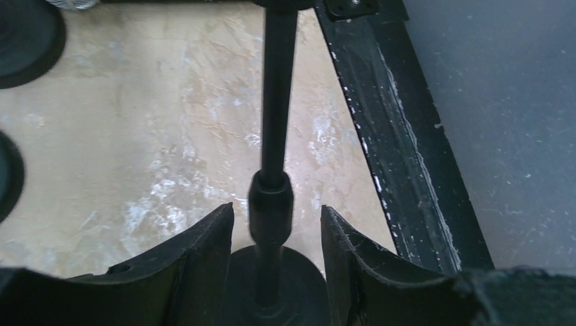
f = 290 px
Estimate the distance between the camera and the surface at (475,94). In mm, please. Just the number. 382
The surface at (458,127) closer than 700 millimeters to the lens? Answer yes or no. yes
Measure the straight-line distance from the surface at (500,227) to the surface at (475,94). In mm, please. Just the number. 171
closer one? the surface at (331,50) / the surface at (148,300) surface at (148,300)
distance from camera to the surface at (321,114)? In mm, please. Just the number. 329
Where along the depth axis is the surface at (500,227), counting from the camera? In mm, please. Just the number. 348
